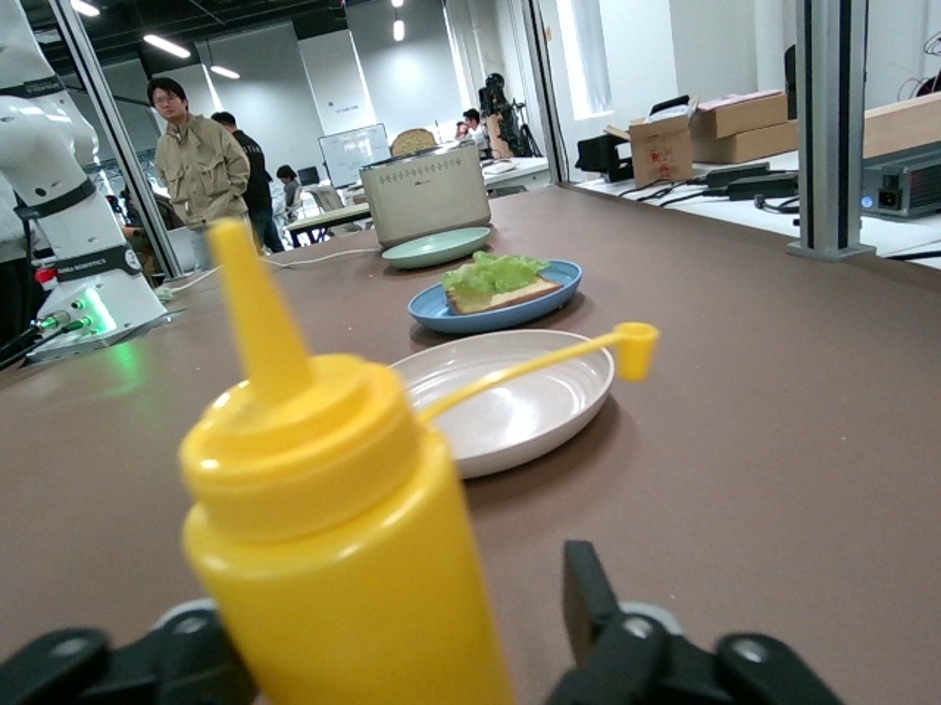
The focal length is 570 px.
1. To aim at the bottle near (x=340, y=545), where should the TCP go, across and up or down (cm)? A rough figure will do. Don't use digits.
one centimetre left, four centimetres up
